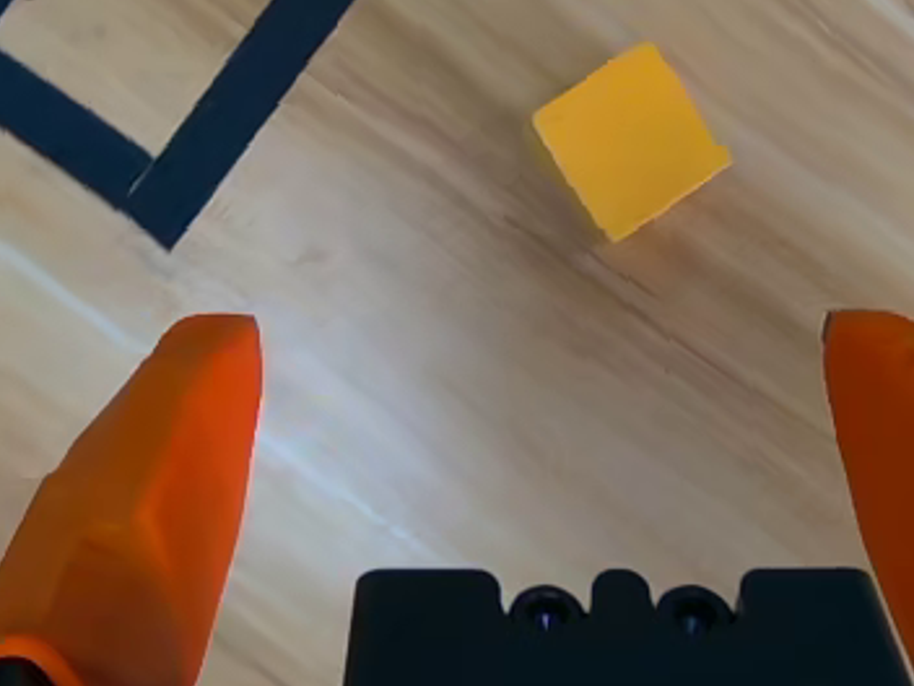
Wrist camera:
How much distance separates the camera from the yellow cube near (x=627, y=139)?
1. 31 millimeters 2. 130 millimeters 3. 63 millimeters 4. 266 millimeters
4
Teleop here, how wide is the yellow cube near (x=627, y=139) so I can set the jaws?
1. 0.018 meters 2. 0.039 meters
2
